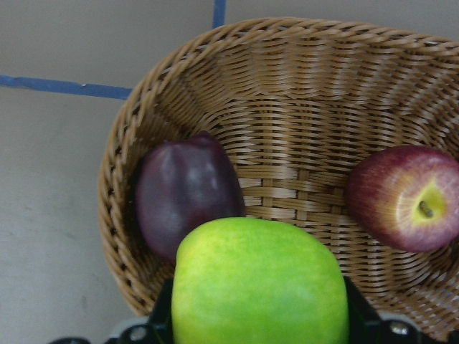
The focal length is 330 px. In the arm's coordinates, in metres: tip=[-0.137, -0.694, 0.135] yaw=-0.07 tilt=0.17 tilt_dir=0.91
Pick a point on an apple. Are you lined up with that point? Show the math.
Apple: pixel (257, 281)
Where the gripper would land: (255, 291)
Offset right in the picture ≈ -0.004 m
Offset up in the picture ≈ 0.016 m
Picture right, in the arm's axes = (cos(yaw), sin(yaw)) = (cos(-0.07), sin(-0.07)) = (0.998, -0.070)
Picture up, in the arm's axes = (-sin(yaw), cos(yaw)) = (0.070, 0.998)
Move = offset right × picture right + offset up × picture up = -0.004 × (0.998, -0.070) + 0.016 × (0.070, 0.998) = (-0.003, 0.016) m
New position = tip + move = (-0.137, -0.694) + (-0.003, 0.016) = (-0.140, -0.678) m
Distance to move = √((-0.003)² + 0.016²) = 0.016 m
Lined up (within 0.02 m)? 0.016 < 0.02, so yes
